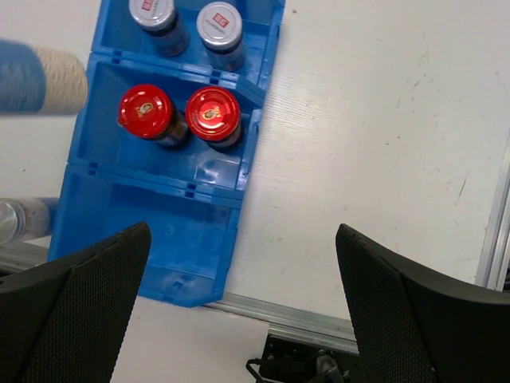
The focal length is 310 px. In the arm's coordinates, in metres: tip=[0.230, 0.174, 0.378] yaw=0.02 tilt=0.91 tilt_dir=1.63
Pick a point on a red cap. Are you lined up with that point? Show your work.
Red cap: pixel (213, 113)
Going straight down, the gripper lands at: (261, 211)
Gap right in the picture ~ -0.058 m
Gap up in the picture ~ 0.122 m
Picture right, in the arm's axes = (cos(yaw), sin(yaw)) = (cos(0.02), sin(0.02)) = (1.000, 0.020)
Picture up, in the arm's axes = (-sin(yaw), cos(yaw)) = (-0.020, 1.000)
Move = gap right * picture right + gap up * picture up = -0.058 * (1.000, 0.020) + 0.122 * (-0.020, 1.000) = (-0.060, 0.121) m
New position = tip + move = (0.230, 0.174) + (-0.060, 0.121) = (0.170, 0.295) m
Distance to move = sqrt((-0.060)**2 + 0.121**2) = 0.135 m
Lined up (within 0.02 m)? 0.135 >= 0.02, so no
